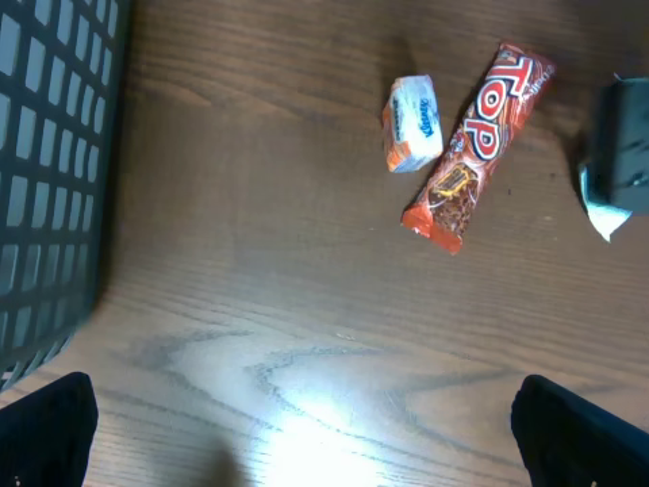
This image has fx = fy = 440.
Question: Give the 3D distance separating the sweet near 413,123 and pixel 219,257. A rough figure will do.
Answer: around 19 cm

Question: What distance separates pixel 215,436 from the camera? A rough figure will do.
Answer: around 36 cm

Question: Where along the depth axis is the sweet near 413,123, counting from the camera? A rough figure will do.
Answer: around 29 cm

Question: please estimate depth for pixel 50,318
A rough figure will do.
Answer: around 28 cm

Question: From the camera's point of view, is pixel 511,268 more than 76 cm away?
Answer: nope

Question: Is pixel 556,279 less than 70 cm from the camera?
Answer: yep

